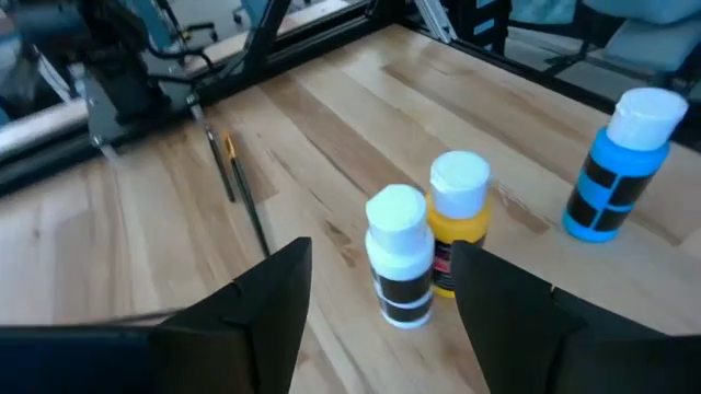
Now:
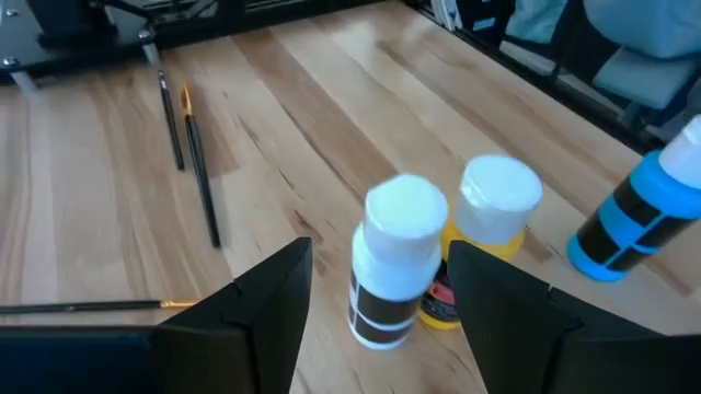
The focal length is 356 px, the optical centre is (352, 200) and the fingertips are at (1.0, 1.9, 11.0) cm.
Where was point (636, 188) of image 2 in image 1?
[595, 158]
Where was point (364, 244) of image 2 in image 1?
[372, 240]
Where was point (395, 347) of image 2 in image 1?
[422, 324]
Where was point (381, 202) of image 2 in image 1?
[376, 207]
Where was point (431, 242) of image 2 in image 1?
[420, 228]
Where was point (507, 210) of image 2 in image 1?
[467, 190]
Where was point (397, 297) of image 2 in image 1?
[406, 277]
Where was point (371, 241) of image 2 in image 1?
[376, 237]
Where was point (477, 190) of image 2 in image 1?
[441, 181]
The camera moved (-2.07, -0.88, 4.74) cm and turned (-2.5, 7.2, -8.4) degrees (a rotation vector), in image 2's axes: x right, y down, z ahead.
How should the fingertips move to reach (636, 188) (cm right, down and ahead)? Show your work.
Same point in image 1: (595, 158)
Lens distortion: small
With the camera's turn undone = (595, 158) rotated by (2.5, -7.2, 8.4) degrees = (539, 176)
Disparity in x = 539 − 636 = -97 px
Pixels from centre = 539 − 352 = 187 px
Depth = (focal length × move right − pixels from centre × move ahead) / disparity = (356 × (-2.07) − 187 × 4.74) / (-97) = (-736.92 − 886.38) / (-97) = -1623.3 / (-97) = 16.7 cm
Right of the camera ≈ 13.5 cm
Down from the camera ≈ -0.5 cm
Offset = (right, down, depth) − fingertips = (13.5, -0.5, 16.7) − (1.0, 1.9, 11.0) = (12.5, -2.4, 5.7) cm
Between the fingers? no
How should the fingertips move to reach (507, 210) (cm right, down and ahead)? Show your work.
Same point in image 1: (467, 190)
Lens distortion: small
With the camera's turn undone = (467, 190) rotated by (2.5, -7.2, 8.4) degrees = (421, 188)
Disparity in x = 421 − 507 = -86 px
Pixels from centre = 421 − 352 = 69 px
Depth = (focal length × move right − pixels from centre × move ahead) / disparity = (356 × (-2.07) − 69 × 4.74) / (-86) = (-736.92 − 327.06) / (-86) = -1063.98 / (-86) = 12.4 cm
Right of the camera = (x − centre x) × depth / focal length = (507 − 352) × 12.4 / 356 = 5.4 cm
Down from the camera = (y − centre y) × depth / focal length = (210 − 200) × 12.4 / 356 = 0.3 cm
Offset = (right, down, depth) − fingertips = (5.4, 0.3, 12.4) − (1.0, 1.9, 11.0) = (4.4, -1.6, 1.4) cm
Between the fingers? no
